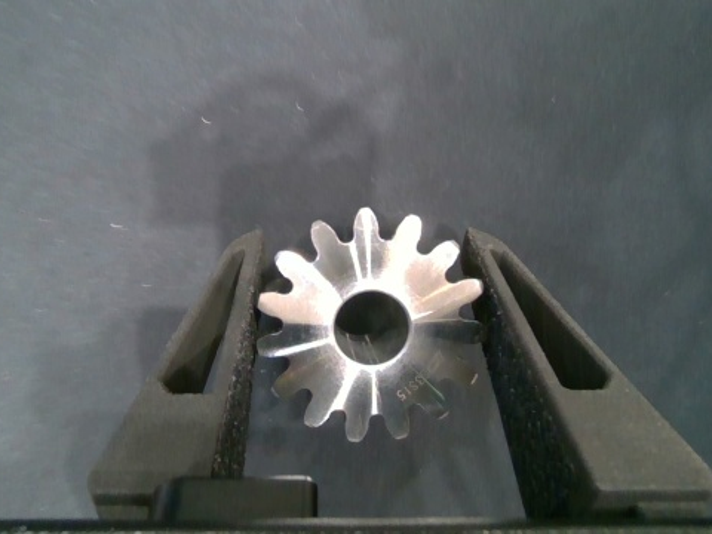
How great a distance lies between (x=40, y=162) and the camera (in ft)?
0.405

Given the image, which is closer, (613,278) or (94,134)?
(94,134)

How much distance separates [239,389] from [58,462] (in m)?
0.100

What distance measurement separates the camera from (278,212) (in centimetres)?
13.6

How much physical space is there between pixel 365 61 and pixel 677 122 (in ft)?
0.309

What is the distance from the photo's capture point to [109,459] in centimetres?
6.3

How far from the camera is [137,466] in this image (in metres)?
0.063

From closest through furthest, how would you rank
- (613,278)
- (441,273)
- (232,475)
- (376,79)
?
(232,475)
(441,273)
(376,79)
(613,278)

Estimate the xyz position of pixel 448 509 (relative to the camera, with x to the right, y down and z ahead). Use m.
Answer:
(0.031, 0.082, 0.164)

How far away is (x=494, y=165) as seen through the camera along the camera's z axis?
0.143 m

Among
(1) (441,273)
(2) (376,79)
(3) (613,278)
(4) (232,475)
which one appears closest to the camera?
(4) (232,475)

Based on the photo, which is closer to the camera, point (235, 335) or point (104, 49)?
point (235, 335)

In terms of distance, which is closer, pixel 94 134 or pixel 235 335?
pixel 235 335

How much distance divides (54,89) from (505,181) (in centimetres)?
12.7

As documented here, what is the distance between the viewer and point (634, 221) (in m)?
0.153

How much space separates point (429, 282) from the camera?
0.108m

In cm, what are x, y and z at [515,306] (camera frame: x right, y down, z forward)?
(3.0, 0.8, 9.5)

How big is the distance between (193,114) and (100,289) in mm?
56

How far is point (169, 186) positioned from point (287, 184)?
3.2 centimetres

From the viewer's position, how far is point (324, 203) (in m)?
0.137

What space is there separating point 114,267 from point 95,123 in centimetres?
4.0

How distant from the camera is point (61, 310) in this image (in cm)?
13.2

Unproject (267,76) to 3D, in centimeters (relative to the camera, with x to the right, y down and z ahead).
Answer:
(-2.4, -5.2, 12.8)
